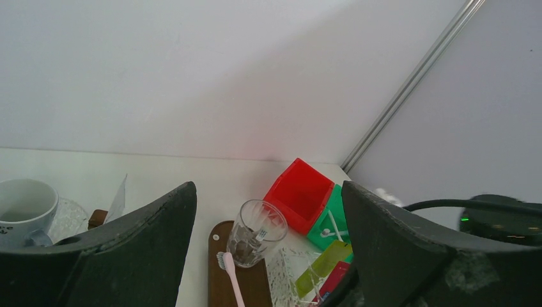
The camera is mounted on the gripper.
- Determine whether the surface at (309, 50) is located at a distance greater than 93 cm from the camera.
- no
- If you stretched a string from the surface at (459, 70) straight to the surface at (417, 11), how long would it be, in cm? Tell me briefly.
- The real-world distance between the surface at (459, 70) and the surface at (417, 11) is approximately 22.2 cm.
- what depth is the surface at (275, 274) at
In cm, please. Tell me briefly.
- The camera sees the surface at (275, 274) at a depth of 44.5 cm.
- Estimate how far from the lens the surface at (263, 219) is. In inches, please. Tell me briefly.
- The surface at (263, 219) sits 18.7 in from the camera.
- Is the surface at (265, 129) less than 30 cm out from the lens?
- no
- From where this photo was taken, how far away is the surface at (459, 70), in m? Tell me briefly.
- Relative to the camera, the surface at (459, 70) sits at a depth of 0.763 m.
